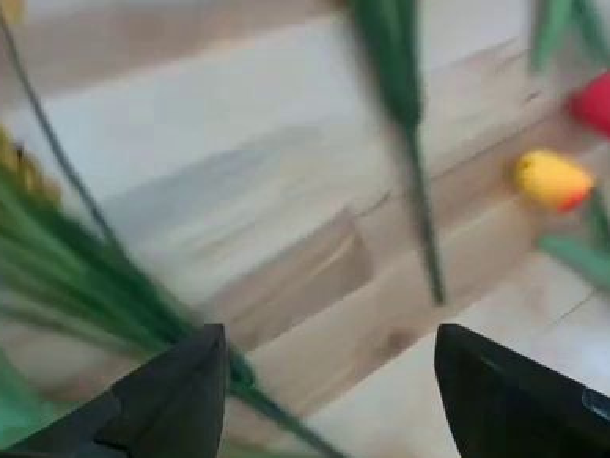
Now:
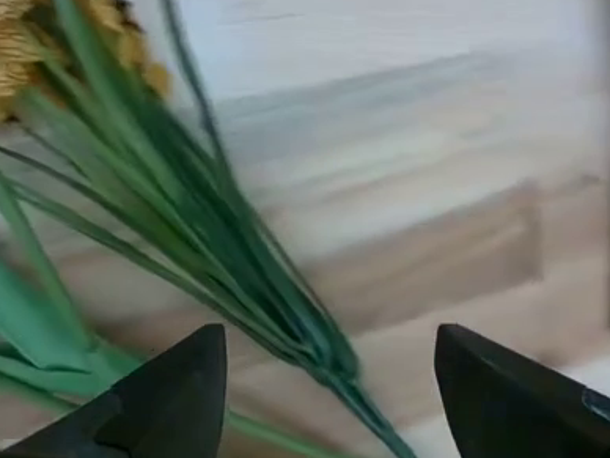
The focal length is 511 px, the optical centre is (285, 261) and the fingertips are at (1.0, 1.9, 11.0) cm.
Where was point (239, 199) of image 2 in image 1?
[134, 269]
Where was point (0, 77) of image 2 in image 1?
out of view
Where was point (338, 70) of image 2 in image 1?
[185, 160]
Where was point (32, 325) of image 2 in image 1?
out of view
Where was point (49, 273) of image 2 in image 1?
out of view
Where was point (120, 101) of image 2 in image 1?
[28, 215]
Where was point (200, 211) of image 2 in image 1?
[106, 283]
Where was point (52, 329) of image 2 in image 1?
[7, 401]
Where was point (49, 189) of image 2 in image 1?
out of view
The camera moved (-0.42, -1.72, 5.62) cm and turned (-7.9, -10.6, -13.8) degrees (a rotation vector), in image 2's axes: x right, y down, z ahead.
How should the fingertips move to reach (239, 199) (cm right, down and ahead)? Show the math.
Match in image 1: (134, 269)
Lens distortion: small
Without the rotation = (134, 269) rotated by (7.9, 10.6, 13.8) degrees = (241, 175)
Shift in y = 175 - 199 = -24 px
Pixels from centre = 175 - 261 = -86 px
Depth = (focal length * move down - pixels from centre * move ahead) / shift = (511 * (-1.72) - (-86) * 5.62) / (-24) = (-878.92 - (-483.32)) / (-24) = -395.6 / (-24) = 16.5 cm
Right of the camera = (x - centre x) * depth / focal length = (239 - 285) * 16.5 / 511 = -1.5 cm
Down from the camera = (y - centre y) * depth / focal length = (199 - 261) * 16.5 / 511 = -2.0 cm
Offset = (right, down, depth) - fingertips = (-1.5, -2.0, 16.5) - (1.0, 1.9, 11.0) = (-2.5, -3.9, 5.5) cm
Between the fingers? no
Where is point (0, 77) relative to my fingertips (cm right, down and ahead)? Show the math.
Match in image 1: out of view, so can't triangulate
Estimated depth ~ 13.2 cm
Right of the camera = (x - centre x) * depth / focal length = (0 - 285) * 13.2 / 511 = -7.4 cm
Down from the camera = (y - centre y) * depth / focal length = (77 - 261) * 13.2 / 511 = -4.8 cm
Offset = (right, down, depth) - fingertips = (-7.4, -4.8, 13.2) - (1.0, 1.9, 11.0) = (-8.4, -6.7, 2.2) cm
Between the fingers? no
